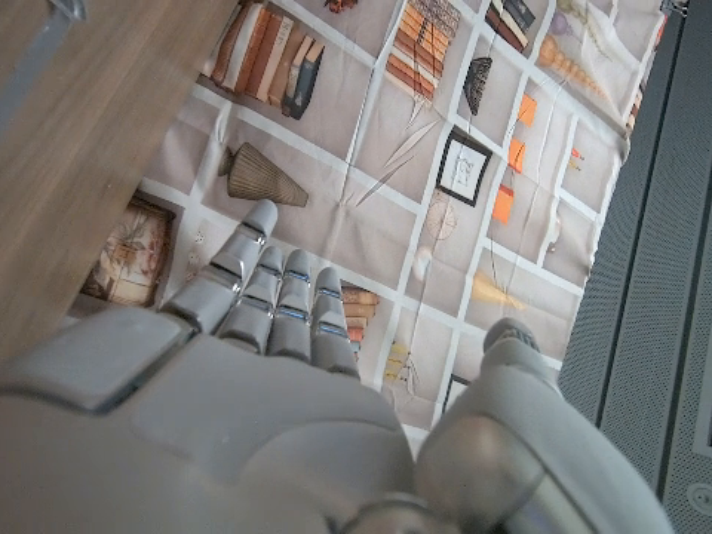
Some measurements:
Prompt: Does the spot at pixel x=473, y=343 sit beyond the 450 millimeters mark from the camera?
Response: yes

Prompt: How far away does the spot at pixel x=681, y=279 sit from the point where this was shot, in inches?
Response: 54.0 inches

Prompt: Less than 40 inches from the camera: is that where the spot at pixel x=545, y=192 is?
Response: yes

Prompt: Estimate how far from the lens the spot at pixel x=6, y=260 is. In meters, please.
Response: 0.235 meters

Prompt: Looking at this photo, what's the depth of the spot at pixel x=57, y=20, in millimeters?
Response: 190 millimeters

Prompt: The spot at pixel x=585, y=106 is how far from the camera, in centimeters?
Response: 77.0 centimeters

